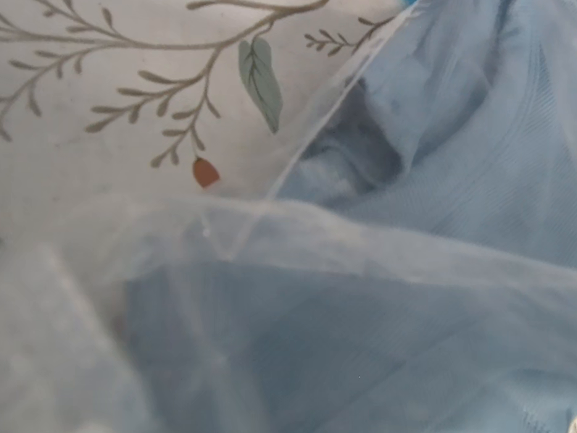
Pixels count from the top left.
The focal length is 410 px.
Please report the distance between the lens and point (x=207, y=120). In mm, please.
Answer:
Its depth is about 123 mm.
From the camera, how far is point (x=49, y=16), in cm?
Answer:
Close to 11.1 cm.
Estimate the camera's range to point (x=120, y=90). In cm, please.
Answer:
11.5 cm or so.
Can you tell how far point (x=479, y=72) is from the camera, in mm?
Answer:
159 mm, roughly.
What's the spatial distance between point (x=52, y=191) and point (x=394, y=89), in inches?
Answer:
Looks like 4.0 in.
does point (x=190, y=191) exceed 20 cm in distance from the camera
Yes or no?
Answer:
no
